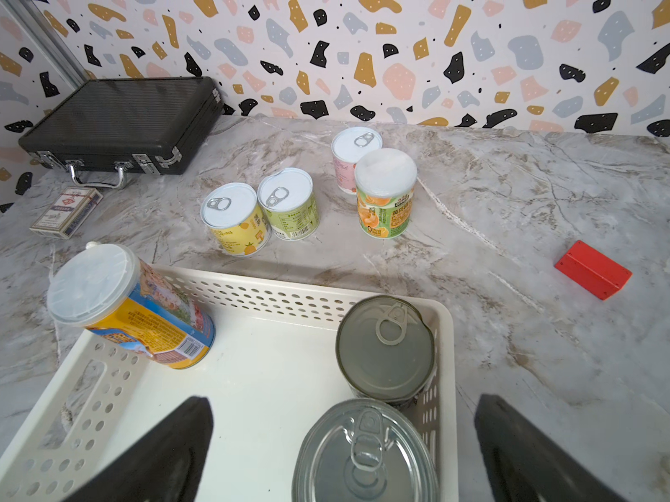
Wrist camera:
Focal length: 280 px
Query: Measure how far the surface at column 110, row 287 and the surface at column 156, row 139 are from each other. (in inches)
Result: 13.2
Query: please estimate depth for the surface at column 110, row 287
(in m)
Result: 0.226
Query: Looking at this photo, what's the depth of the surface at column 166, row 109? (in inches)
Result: 20.6
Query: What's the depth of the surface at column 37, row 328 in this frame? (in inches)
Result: 15.2
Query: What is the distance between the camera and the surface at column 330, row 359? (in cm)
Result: 31.4
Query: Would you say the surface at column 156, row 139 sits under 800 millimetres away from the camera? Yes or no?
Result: yes
